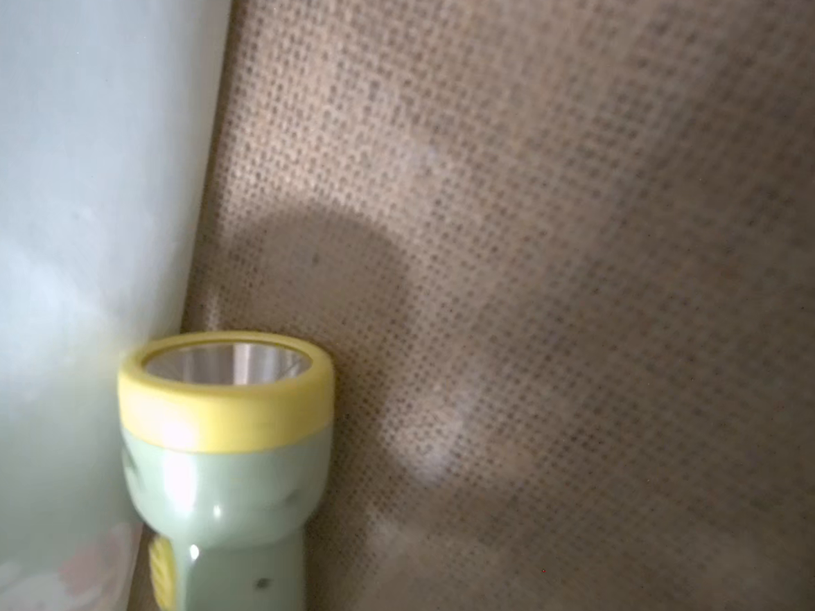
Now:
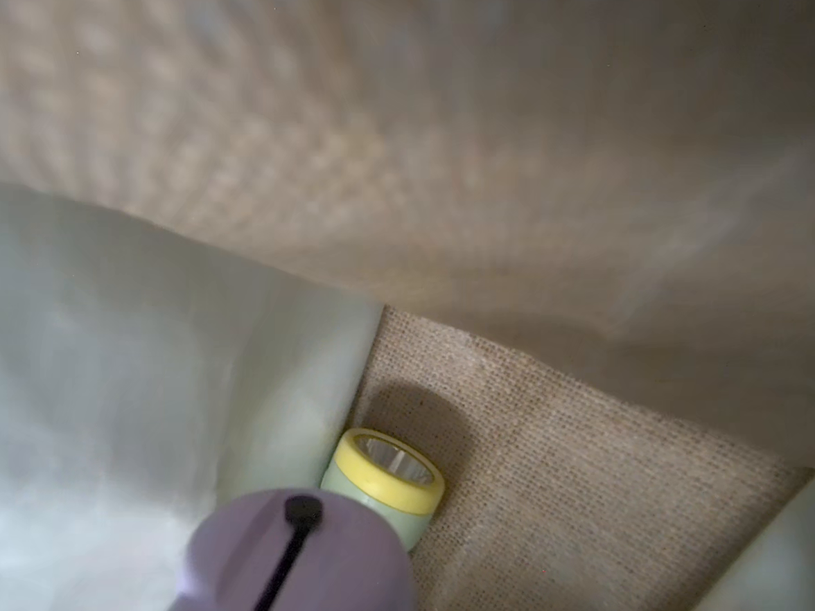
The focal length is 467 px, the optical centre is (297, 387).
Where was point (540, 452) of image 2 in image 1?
[539, 345]
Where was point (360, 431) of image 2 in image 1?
[201, 327]
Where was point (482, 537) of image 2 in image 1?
[428, 496]
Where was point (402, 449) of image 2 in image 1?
[286, 352]
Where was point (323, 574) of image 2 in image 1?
out of view
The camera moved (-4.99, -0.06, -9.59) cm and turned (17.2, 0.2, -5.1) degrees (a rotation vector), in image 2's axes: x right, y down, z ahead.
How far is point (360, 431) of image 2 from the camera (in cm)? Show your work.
Same point in image 1: (201, 327)
Lens distortion: small
Corrected for the turn = (201, 327) rotated by (-17.2, -0.2, 5.1) degrees = (198, 460)
Parallax in x = 198 − 360 = -162 px
Pixels from centre = 198 − 297 = -99 px
Depth = (focal length × move right − pixels from centre × move ahead) / parallax = (467 × (-4.99) − (-99) × (-9.59)) / (-162) = (-2330.33 − 949.41) / (-162) = -3279.74 / (-162) = 20.2 cm
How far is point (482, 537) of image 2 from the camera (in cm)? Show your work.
Same point in image 1: (428, 496)
Lens distortion: small, but non-square pixels can throw off triangulation
Depth by eye ≈ 19.3 cm
